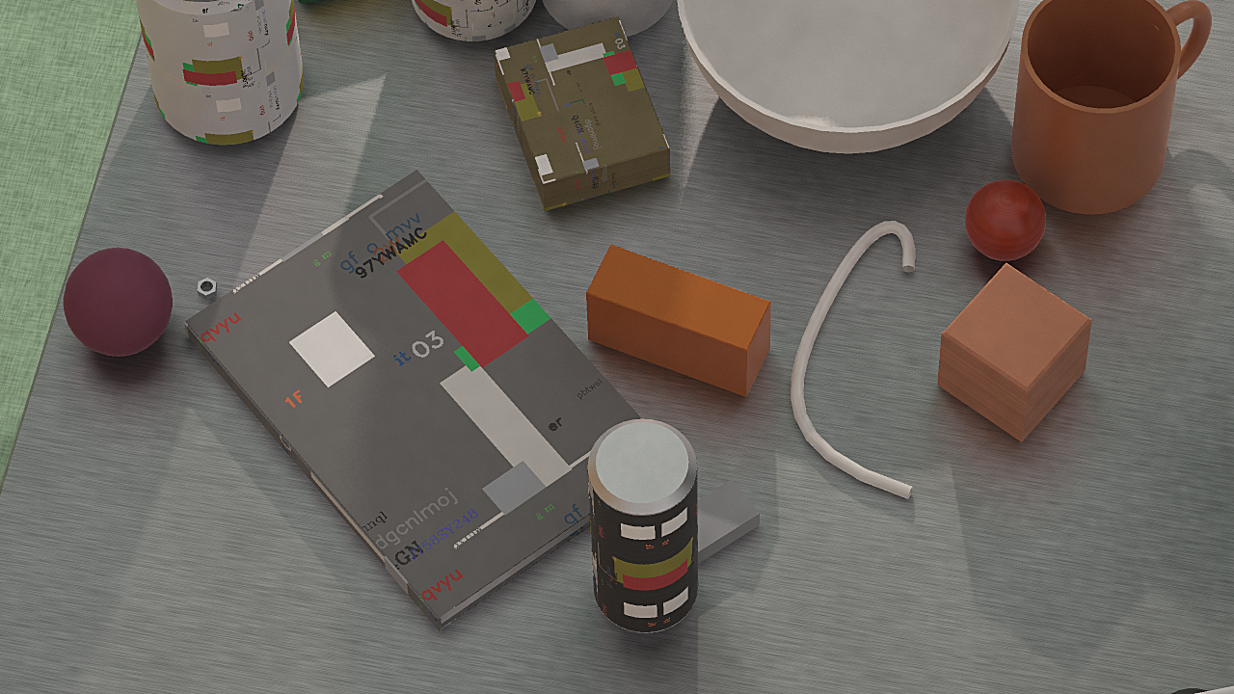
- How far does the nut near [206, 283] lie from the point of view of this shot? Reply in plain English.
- I'd estimate 2.45 meters.
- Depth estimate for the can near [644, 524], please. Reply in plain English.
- Roughly 2.24 meters.
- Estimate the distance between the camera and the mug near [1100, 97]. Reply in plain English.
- Close to 2.49 meters.
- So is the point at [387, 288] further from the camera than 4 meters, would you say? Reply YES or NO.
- NO
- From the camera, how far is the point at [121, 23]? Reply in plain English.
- Roughly 3.50 meters.
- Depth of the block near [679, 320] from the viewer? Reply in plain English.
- I'd estimate 2.38 meters.
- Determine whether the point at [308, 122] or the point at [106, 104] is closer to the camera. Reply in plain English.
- The closer one is the point at [308, 122].
